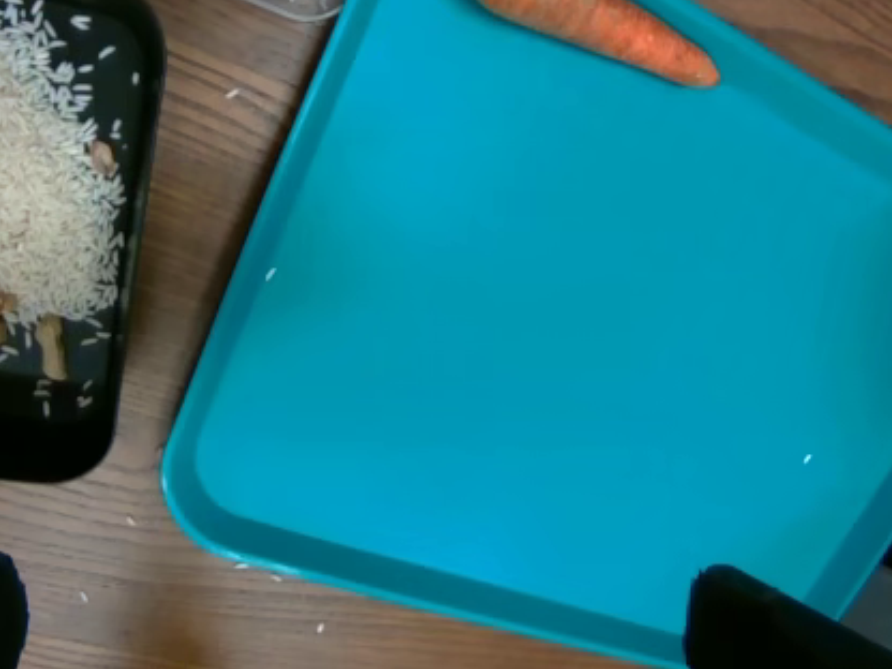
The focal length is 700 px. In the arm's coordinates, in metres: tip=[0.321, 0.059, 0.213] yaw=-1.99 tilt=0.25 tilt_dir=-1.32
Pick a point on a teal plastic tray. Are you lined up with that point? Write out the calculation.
Teal plastic tray: pixel (629, 318)
Where the gripper would land: (256, 277)
Gap right in the image ~ 0.180 m
Gap up in the image ~ -0.025 m
Image right, in the arm's axes = (cos(yaw), sin(yaw)) = (cos(-1.99), sin(-1.99)) = (-0.407, -0.913)
Image up, in the arm's axes = (-sin(yaw), cos(yaw)) = (0.913, -0.407)
Move = gap right * image right + gap up * image up = 0.180 * (-0.407, -0.913) + (-0.025) * (0.913, -0.407) = (-0.096, -0.154) m
Target = tip + move = (0.321, 0.059) + (-0.096, -0.154) = (0.225, -0.095) m
Length of the move = sqrt((-0.096)**2 + (-0.154)**2) = 0.181 m
Lined up (within 0.02 m)? 0.181 >= 0.02, so no
